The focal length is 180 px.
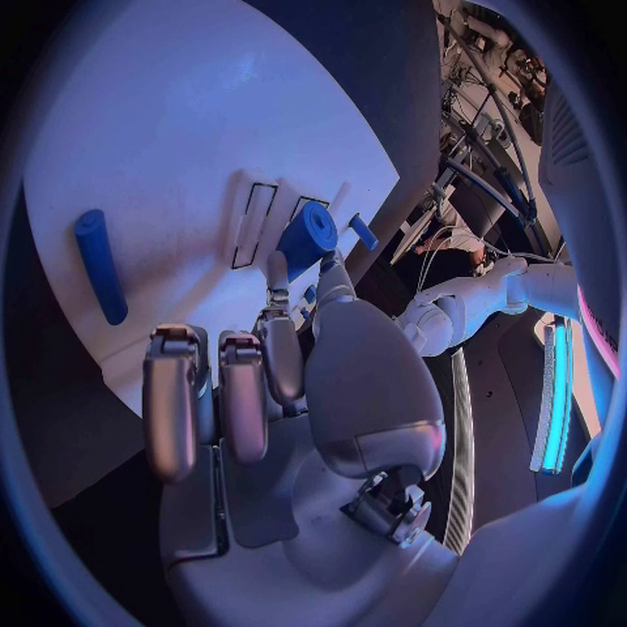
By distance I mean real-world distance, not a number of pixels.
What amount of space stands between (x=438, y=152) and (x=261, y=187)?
46.6cm

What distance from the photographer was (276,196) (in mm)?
100

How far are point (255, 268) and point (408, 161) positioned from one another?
0.929 feet

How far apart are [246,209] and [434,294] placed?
36.4 cm

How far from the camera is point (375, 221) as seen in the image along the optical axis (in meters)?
0.32

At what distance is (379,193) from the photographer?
23.5 cm

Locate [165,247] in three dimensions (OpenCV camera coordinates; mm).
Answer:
(-82, -30, 79)

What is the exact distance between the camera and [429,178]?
0.39 metres

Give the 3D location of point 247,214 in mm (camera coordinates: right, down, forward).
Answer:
(-37, -48, 97)

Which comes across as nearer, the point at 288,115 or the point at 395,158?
the point at 288,115

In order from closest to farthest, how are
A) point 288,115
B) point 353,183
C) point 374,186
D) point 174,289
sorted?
point 288,115 → point 174,289 → point 353,183 → point 374,186

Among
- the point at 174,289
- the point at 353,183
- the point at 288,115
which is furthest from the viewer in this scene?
the point at 353,183

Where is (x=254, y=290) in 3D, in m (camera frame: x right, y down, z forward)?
(-0.059, -0.019, 0.184)

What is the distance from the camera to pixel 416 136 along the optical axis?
182mm

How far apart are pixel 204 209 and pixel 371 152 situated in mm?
169

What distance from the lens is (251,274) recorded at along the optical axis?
0.532 ft

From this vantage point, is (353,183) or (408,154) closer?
(353,183)

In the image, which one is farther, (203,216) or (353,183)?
(353,183)

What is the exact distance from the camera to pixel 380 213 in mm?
307

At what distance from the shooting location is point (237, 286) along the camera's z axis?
157mm

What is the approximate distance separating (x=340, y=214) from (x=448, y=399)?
2681mm

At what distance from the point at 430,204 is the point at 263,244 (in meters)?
1.61

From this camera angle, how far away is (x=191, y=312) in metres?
0.13
